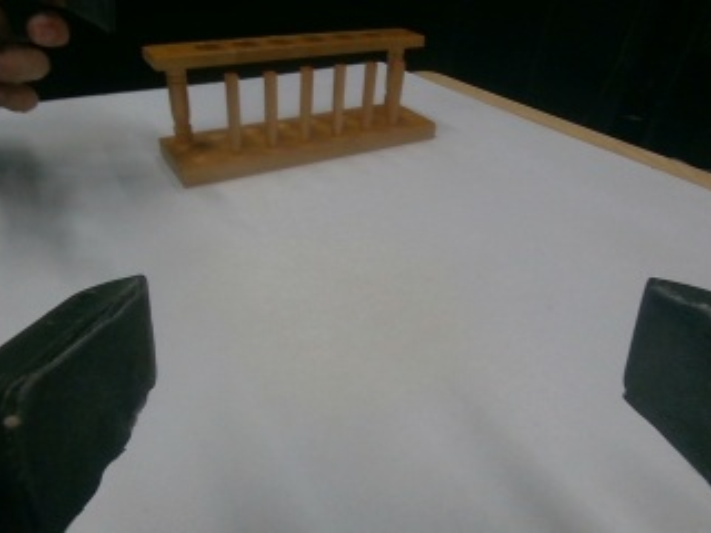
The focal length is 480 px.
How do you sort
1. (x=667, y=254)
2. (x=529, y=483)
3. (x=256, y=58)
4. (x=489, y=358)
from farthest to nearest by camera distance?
1. (x=256, y=58)
2. (x=667, y=254)
3. (x=489, y=358)
4. (x=529, y=483)

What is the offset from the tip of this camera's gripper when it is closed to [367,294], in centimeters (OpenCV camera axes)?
(0.2, 0.7, 15.6)

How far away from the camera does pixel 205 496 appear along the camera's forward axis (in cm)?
16.9

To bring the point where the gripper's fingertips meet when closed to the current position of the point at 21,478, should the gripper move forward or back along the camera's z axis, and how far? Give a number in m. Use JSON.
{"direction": "back", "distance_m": 0.057}

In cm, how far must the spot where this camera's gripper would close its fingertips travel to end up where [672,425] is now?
5.9

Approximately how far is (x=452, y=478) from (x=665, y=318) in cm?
12.8

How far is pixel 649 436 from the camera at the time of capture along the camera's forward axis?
20.5 centimetres

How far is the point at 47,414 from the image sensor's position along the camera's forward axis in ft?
0.193

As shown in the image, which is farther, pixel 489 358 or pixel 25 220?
pixel 25 220

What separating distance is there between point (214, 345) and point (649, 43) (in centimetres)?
172.4

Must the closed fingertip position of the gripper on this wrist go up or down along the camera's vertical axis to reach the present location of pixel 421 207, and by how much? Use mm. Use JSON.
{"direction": "up", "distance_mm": 51}

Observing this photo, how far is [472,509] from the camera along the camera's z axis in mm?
174

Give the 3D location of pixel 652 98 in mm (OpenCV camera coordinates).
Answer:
(952, -539, 1575)

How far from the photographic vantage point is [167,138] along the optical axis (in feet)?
1.267

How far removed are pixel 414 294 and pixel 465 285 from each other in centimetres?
3.2

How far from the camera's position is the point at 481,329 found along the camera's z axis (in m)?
0.251

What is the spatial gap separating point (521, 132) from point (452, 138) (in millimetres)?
79

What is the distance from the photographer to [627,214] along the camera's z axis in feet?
1.190

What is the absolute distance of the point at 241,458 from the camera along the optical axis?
182mm

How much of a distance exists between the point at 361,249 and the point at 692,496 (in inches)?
7.74

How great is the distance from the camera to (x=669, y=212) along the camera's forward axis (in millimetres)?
371

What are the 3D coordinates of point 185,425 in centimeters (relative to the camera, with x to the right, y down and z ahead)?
(-6.9, 6.4, 19.1)

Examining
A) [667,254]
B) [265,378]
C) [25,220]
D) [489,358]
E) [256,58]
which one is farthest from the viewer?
[256,58]

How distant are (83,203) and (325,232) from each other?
0.170 m

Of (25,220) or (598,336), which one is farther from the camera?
(25,220)

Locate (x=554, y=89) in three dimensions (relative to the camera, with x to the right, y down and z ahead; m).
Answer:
(0.623, -0.554, 1.531)

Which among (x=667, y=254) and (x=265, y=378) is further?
(x=667, y=254)
